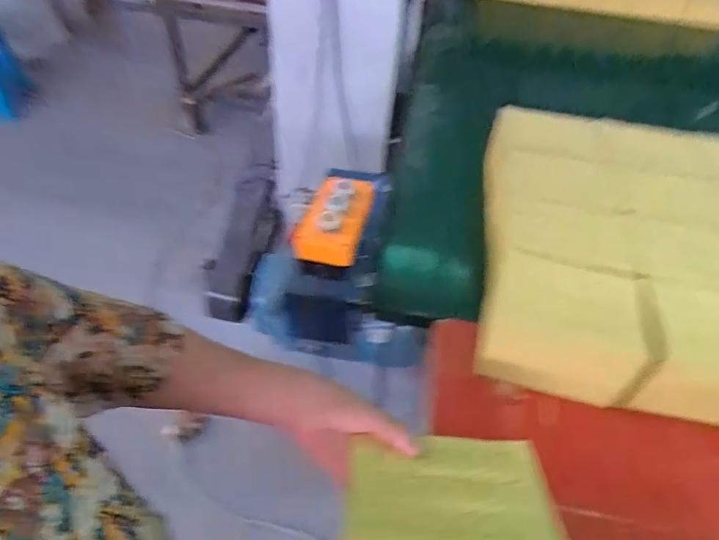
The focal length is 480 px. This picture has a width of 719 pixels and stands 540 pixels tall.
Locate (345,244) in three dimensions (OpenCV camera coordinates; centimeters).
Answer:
(-1.9, -3.3, 63.7)

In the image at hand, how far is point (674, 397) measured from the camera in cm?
55.3

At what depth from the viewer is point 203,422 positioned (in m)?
1.364

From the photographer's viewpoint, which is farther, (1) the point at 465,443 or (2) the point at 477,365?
(2) the point at 477,365

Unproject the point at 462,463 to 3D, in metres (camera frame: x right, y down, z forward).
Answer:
(0.088, 0.165, 0.413)

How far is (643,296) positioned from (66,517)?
0.585m

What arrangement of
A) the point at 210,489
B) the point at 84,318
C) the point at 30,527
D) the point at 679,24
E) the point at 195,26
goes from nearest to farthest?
the point at 30,527 < the point at 84,318 < the point at 210,489 < the point at 679,24 < the point at 195,26

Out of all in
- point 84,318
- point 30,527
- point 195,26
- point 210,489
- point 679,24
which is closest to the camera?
point 30,527

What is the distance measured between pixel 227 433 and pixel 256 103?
57.65 inches

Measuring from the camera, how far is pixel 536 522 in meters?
0.362

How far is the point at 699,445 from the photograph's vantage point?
548mm

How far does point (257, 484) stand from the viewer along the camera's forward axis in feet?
4.156

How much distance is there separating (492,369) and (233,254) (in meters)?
1.495

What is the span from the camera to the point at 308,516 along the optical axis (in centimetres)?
122.6

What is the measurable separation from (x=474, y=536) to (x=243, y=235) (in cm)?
166.1

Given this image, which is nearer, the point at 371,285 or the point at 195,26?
the point at 371,285

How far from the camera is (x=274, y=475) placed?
1277 millimetres

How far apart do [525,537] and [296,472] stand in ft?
3.373

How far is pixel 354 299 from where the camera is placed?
0.653 m

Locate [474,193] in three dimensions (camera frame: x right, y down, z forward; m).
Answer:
(0.284, -0.190, 1.195)

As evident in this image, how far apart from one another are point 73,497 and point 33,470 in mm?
26

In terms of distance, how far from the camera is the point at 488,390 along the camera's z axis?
594 mm

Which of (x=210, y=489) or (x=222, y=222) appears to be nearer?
(x=210, y=489)
